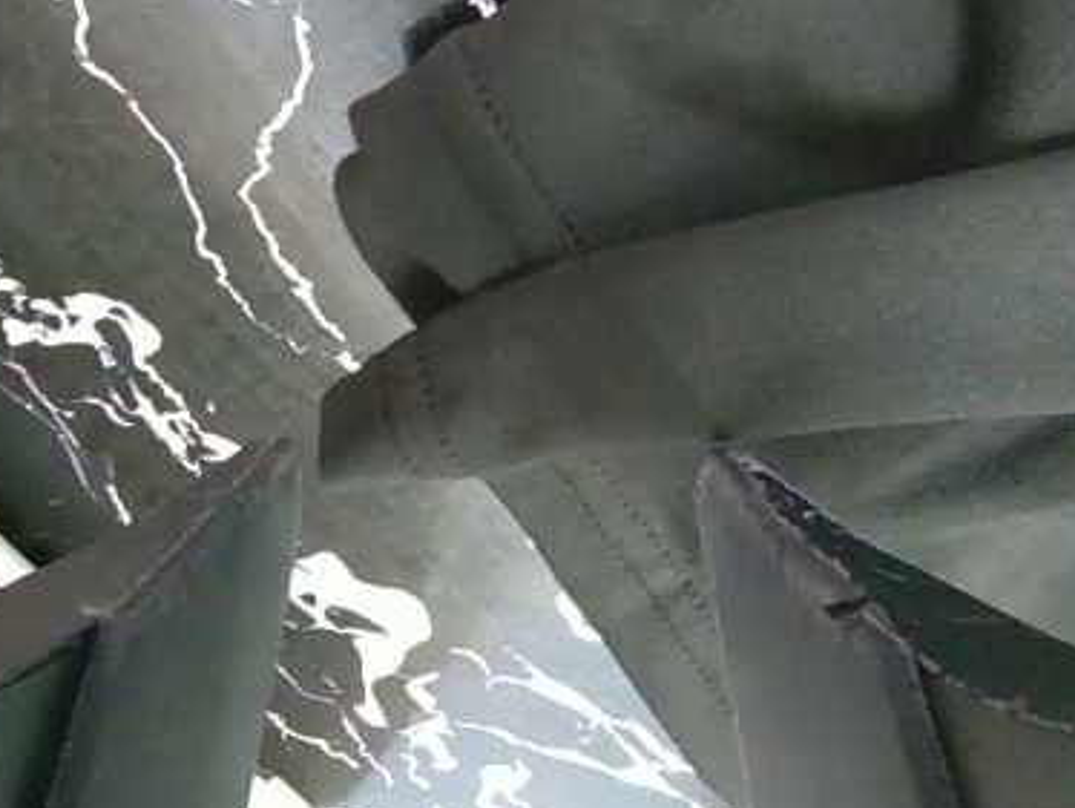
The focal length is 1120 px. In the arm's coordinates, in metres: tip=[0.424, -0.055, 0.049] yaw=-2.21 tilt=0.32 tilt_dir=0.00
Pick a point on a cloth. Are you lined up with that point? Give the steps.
Cloth: at (958, 162)
Going straight down, the gripper lands at: (500, 469)
Error right in the image: about 0.050 m
Error up in the image: about 0.046 m
Image right, in the arm's axes = (cos(yaw), sin(yaw)) = (cos(-2.21), sin(-2.21)) = (-0.597, -0.803)
Image up, in the arm's axes = (-sin(yaw), cos(yaw)) = (0.803, -0.597)
Move = error right * image right + error up * image up = 0.050 * (-0.597, -0.803) + 0.046 * (0.803, -0.597) = (0.007, -0.068) m
Target = tip + move = (0.424, -0.055) + (0.007, -0.068) = (0.431, -0.123) m
Length of the move = sqrt(0.007^2 + (-0.068)^2) = 0.068 m
Lined up (within 0.02 m)? 0.068 >= 0.02, so no
